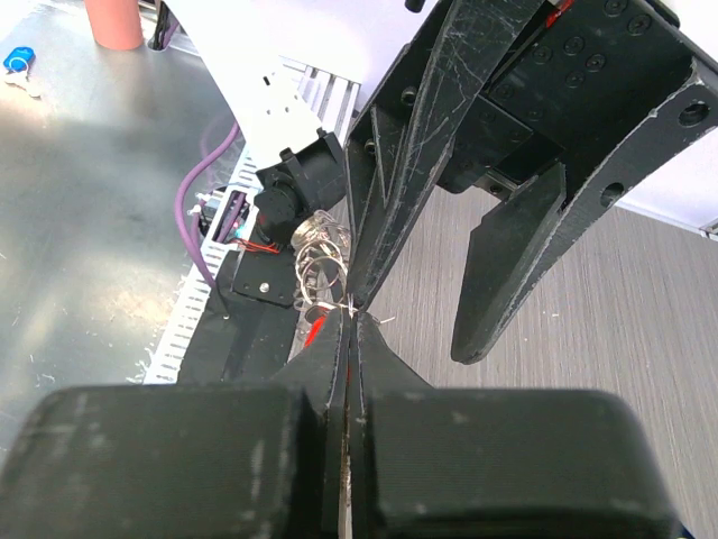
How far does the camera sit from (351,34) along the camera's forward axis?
2.079 feet

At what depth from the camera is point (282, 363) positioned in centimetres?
45.8

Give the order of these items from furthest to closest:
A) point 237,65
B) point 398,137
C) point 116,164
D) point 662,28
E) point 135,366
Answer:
point 116,164 > point 135,366 > point 237,65 > point 398,137 > point 662,28

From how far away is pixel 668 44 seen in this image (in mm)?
132

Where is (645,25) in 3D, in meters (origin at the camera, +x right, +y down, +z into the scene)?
(0.084, -0.072, 0.129)

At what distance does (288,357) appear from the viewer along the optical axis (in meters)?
0.47

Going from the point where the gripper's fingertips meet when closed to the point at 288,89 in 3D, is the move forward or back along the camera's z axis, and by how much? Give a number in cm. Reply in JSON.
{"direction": "forward", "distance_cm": 24.8}

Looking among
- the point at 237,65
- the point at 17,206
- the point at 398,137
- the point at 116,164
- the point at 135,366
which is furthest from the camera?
the point at 116,164

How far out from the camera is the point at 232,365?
44.2 centimetres

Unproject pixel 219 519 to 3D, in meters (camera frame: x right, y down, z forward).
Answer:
(-0.009, 0.016, 0.029)

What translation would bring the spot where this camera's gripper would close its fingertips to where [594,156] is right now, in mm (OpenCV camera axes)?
(84, -57, 3)

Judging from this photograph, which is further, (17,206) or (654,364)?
(654,364)

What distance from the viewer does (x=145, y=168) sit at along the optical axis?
0.52 meters

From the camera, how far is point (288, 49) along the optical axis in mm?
673

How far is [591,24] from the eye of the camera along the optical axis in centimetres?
13.1

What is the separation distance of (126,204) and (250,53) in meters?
0.24

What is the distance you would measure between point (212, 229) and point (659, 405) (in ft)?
1.97

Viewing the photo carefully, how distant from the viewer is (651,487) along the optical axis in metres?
0.03

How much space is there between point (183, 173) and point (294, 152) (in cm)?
20.6

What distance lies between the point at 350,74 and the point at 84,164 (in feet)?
1.32

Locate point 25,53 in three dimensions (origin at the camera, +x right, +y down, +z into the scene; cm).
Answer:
(-42.3, -27.2, 55.0)

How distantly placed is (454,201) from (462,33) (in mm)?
521

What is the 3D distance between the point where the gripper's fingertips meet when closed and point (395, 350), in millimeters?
360

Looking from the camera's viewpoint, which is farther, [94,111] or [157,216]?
[94,111]

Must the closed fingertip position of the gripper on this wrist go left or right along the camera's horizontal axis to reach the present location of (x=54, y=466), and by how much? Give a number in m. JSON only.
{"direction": "left", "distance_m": 0.019}

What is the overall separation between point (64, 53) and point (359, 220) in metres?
0.62

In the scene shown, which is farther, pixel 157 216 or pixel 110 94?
pixel 110 94
